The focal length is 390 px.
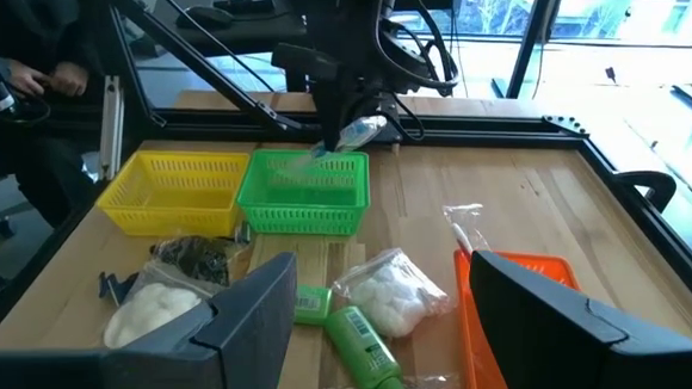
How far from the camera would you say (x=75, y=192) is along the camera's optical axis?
1.102 meters

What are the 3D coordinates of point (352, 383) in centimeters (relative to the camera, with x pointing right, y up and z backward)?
(0.6, -16.5, -33.4)

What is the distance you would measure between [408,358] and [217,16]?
2.701 ft

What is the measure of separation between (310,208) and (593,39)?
12.064 feet

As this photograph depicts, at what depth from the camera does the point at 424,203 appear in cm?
52.3

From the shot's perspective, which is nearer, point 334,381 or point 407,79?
point 334,381

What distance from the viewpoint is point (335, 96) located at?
39.8 cm

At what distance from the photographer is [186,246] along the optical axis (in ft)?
1.395

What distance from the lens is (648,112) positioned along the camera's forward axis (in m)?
2.565

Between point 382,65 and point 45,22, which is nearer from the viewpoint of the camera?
point 382,65

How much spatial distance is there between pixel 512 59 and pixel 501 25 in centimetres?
32.6

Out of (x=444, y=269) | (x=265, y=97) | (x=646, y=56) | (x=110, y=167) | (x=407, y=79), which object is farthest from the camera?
(x=646, y=56)

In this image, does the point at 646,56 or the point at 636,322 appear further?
the point at 646,56

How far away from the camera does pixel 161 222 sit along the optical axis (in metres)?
0.441

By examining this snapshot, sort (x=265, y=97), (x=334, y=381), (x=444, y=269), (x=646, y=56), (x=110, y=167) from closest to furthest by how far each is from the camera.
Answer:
(x=334, y=381) < (x=444, y=269) < (x=110, y=167) < (x=265, y=97) < (x=646, y=56)

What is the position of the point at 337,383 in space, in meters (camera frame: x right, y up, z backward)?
(-0.008, -0.165, -0.334)

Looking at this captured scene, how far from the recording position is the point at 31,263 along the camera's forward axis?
16.94 inches

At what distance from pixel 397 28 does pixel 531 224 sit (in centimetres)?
30.0

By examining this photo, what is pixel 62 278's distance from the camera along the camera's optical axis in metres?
0.415

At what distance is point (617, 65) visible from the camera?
3.054m

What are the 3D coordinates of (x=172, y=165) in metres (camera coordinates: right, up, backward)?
(-0.228, 0.039, -0.510)

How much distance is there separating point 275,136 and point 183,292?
318 millimetres

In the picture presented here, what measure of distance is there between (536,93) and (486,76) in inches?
15.15
